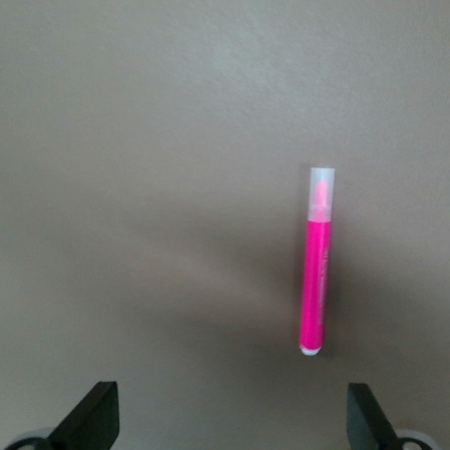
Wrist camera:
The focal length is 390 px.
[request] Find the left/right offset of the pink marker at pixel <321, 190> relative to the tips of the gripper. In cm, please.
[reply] That's 5.2 centimetres to the right.
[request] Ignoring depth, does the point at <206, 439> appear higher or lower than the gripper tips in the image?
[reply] In the image, the point at <206, 439> appears lower than the gripper tips.
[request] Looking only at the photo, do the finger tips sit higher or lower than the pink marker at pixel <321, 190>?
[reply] The finger tips are lower in the photo.
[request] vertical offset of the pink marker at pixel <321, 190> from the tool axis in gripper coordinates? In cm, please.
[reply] Move 9.0 centimetres up.
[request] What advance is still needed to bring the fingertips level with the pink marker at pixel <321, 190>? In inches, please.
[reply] 4.1 inches in the pointing direction.
